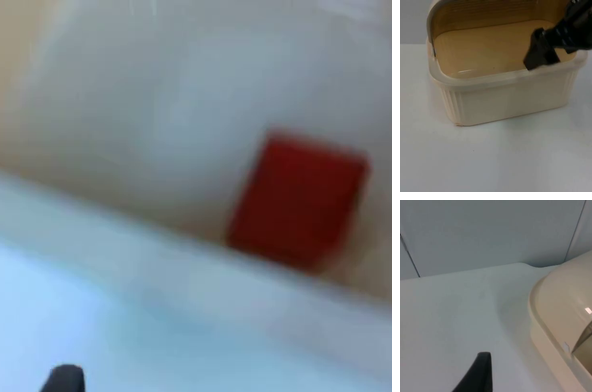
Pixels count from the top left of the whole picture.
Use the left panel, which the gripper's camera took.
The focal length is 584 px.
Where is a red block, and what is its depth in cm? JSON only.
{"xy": [297, 201], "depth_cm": 28.2}
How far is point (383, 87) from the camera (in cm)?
32.5
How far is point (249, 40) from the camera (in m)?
0.341
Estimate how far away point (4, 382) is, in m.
0.297
